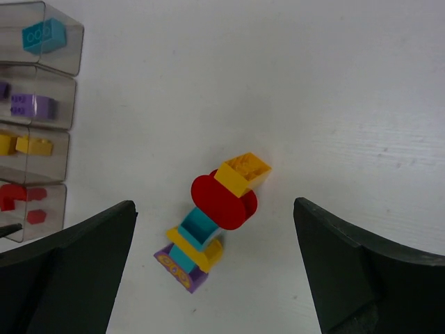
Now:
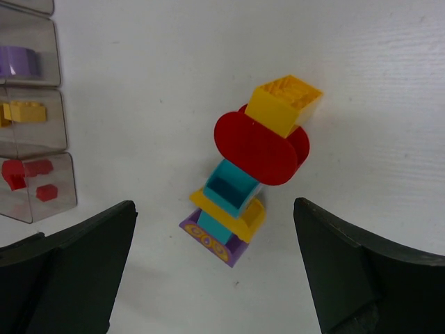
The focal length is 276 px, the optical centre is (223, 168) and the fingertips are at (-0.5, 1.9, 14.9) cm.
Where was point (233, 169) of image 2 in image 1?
[201, 215]
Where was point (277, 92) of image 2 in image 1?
[237, 166]
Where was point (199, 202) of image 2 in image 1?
[172, 238]
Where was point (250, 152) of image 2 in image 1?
[215, 205]
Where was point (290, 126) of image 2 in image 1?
[243, 190]
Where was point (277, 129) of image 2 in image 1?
[234, 191]
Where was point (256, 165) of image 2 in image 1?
[218, 214]
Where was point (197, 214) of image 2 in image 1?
[170, 247]
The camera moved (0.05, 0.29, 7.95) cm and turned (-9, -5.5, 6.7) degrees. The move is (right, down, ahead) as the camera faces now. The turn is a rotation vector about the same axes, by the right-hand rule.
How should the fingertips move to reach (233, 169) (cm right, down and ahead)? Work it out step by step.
Match in image 1: (201, 215)
Lens distortion: small
Without the rotation = (201, 215) rotated by (9, 5.5, -6.7) degrees = (231, 172)
Shift in y = 172 − 169 = 3 px, too small to triangulate
Depth ≈ 19.9 cm
Right of the camera = (x − centre x) × depth ÷ focal length = (233 − 223) × 19.9 ÷ 276 = 0.7 cm
Down from the camera = (y − centre y) × depth ÷ focal length = (169 − 168) × 19.9 ÷ 276 = 0.1 cm
From the fingertips = (right, down, depth) − fingertips = (0.7, 0.1, 19.9) − (-0.5, 1.9, 14.9) = (1.2, -1.8, 5.0) cm
Between the fingers? no
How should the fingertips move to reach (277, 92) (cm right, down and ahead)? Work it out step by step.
Match in image 1: (237, 166)
Lens distortion: small
Without the rotation = (237, 166) rotated by (9, 5.5, -6.7) degrees = (261, 119)
Shift in y = 119 − 92 = 27 px
Pixels from centre = 119 − 168 = -49 px
Depth = (focal length × move down − pixels from centre × move ahead) ÷ shift = (276 × 0.29 − (-49) × 7.95) ÷ 27 = (80.04 − (-389.55)) ÷ 27 = 469.59 ÷ 27 = 17.4 cm
Right of the camera = (x − centre x) × depth ÷ focal length = (277 − 223) × 17.4 ÷ 276 = 3.4 cm
Down from the camera = (y − centre y) × depth ÷ focal length = (92 − 168) × 17.4 ÷ 276 = -4.8 cm
From the fingertips = (right, down, depth) − fingertips = (3.4, -4.8, 17.4) − (-0.5, 1.9, 14.9) = (3.9, -6.7, 2.5) cm
Between the fingers? no
